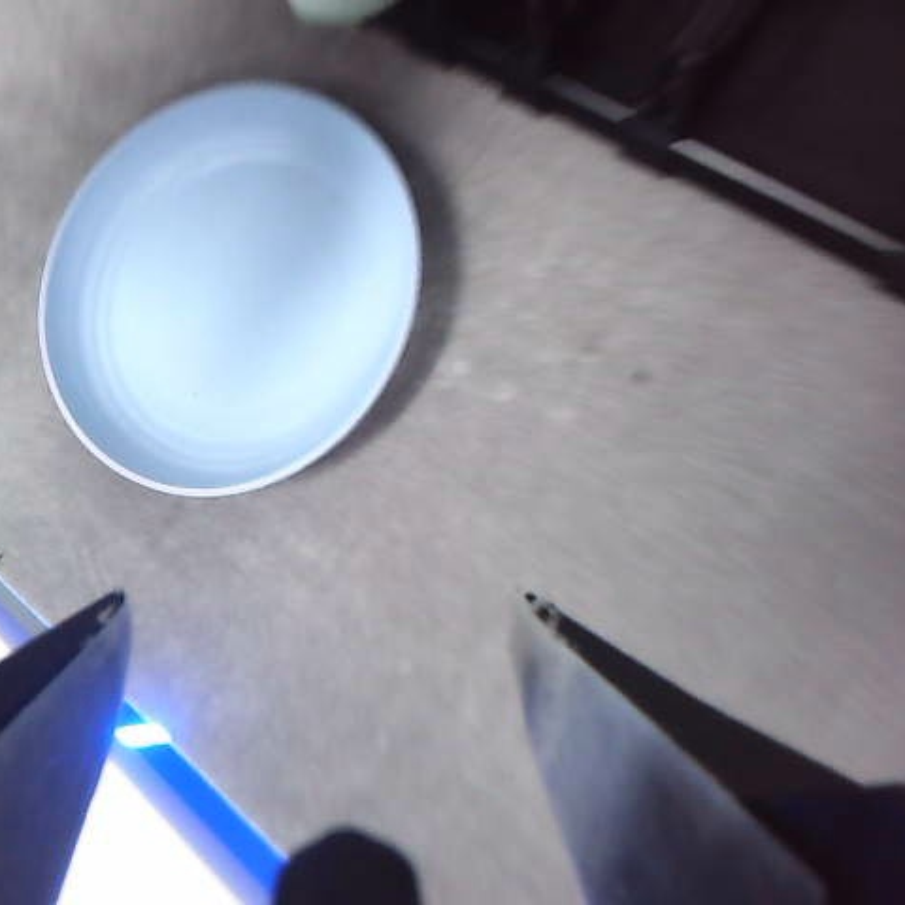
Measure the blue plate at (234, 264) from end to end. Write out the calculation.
Real size: about 19.9 cm
Opposite edges: (134, 480), (324, 99)
Size in the image = sqrt((324 - 134)^2 + (480 - 99)^2) = 426 px
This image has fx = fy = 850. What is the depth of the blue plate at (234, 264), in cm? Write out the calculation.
Depth = focal length * real size / size in the image = 850 * 19.9 / 426 = 39.7 cm
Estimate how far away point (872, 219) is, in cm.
31.1
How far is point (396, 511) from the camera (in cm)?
37.9
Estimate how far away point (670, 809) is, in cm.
8.8
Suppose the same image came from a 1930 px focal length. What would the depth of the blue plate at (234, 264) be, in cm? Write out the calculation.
Depth = focal length * real size / size in the image = 1930 * 19.9 / 426 = 90.2 cm
